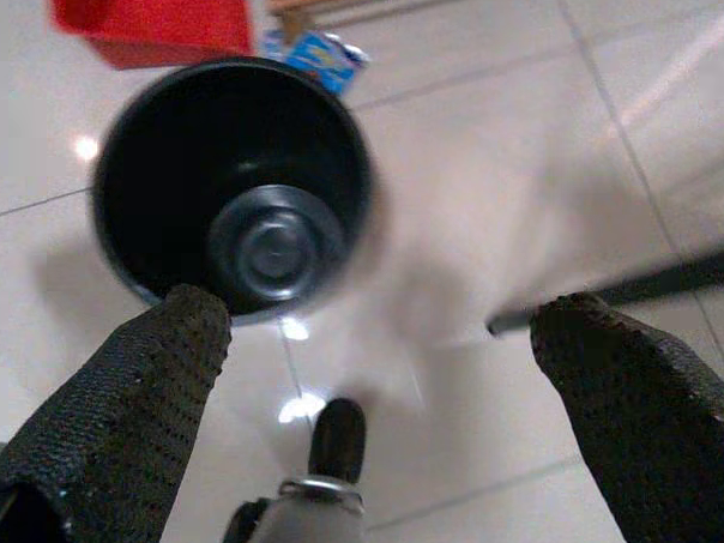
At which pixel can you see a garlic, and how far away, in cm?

Garlic not found

Find the small blue wrapper. Give the pixel, then the depth in cm.

(319, 56), 70.8 centimeters

How far is the surface at (335, 108) from where the picture was taken, in cm?

45.8 centimeters

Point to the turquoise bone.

Turquoise bone not found

